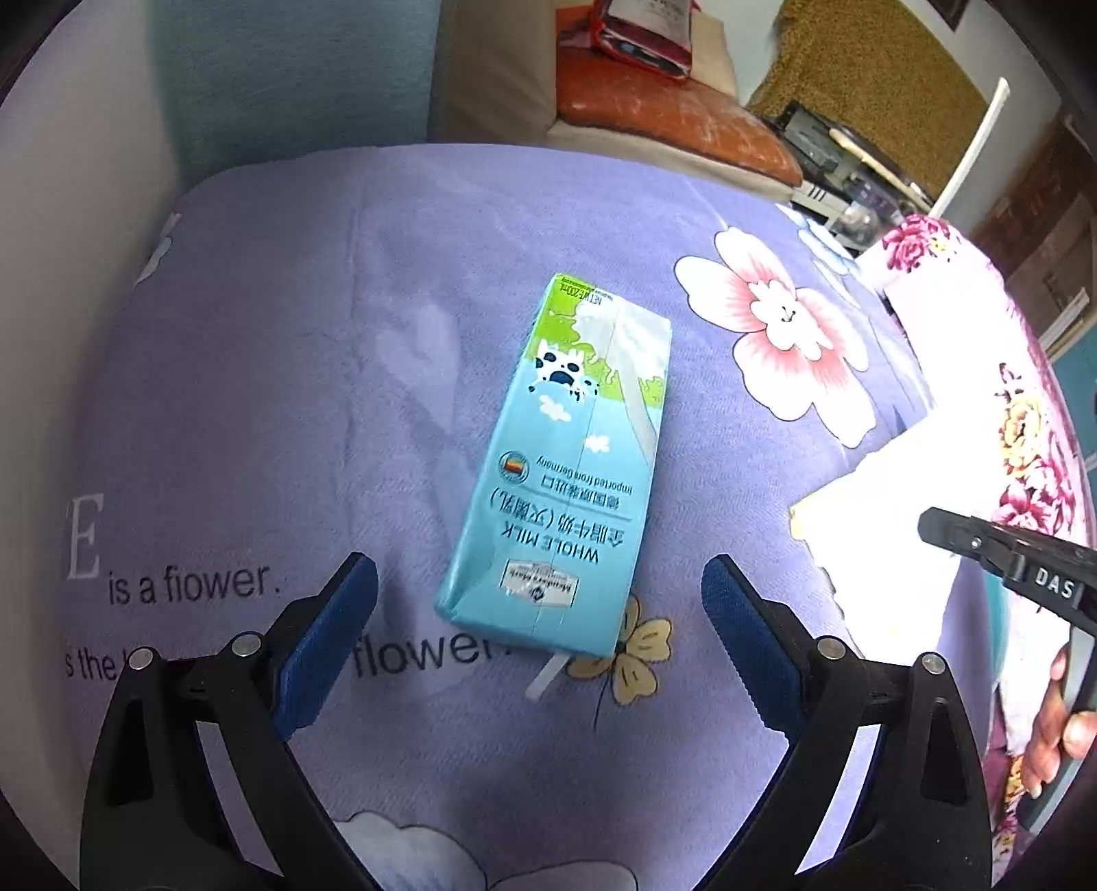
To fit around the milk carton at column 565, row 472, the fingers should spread 5 centimeters.
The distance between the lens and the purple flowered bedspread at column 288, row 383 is 15 centimeters.
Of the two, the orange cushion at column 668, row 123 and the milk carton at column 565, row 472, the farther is the orange cushion.
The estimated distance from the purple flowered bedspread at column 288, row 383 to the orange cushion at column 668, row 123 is 86 centimeters.
